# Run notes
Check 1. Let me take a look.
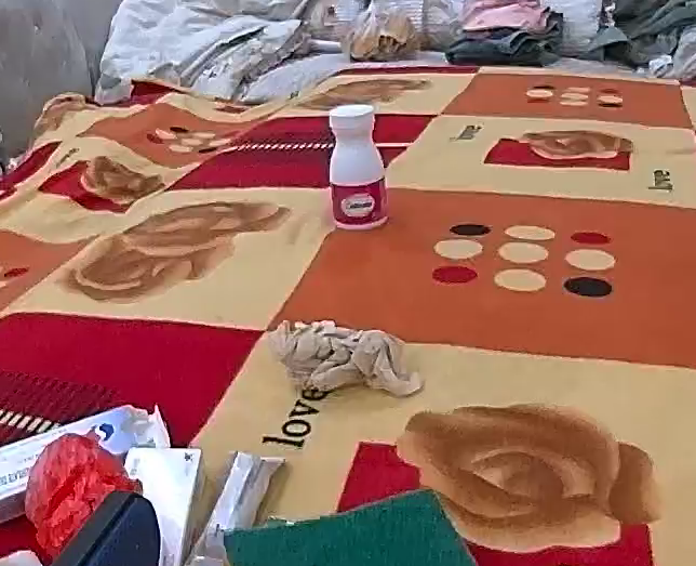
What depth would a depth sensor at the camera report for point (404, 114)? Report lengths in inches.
35.5
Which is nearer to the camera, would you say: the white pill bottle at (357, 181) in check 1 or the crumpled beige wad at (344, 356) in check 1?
crumpled beige wad
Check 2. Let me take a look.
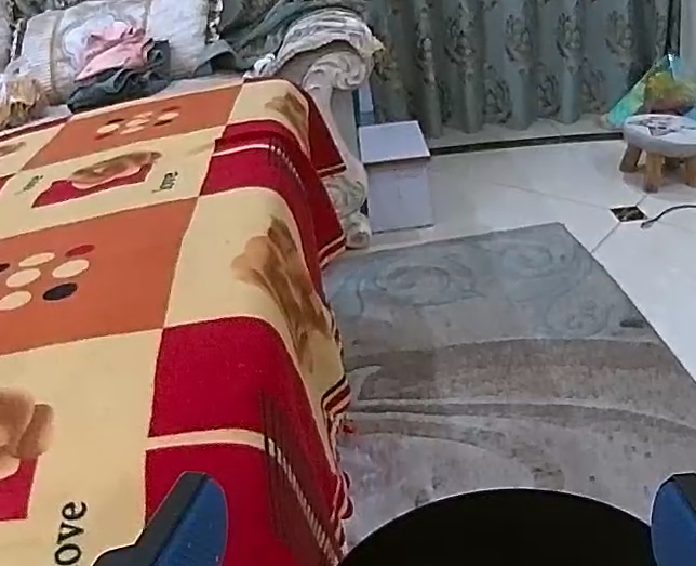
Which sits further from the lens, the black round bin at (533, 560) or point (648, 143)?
point (648, 143)
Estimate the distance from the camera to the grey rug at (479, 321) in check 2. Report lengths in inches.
50.7
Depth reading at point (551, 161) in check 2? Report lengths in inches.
77.6
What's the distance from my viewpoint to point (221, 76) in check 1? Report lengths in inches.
63.5
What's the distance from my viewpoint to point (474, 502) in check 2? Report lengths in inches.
13.6
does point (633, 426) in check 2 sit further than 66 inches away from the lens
no
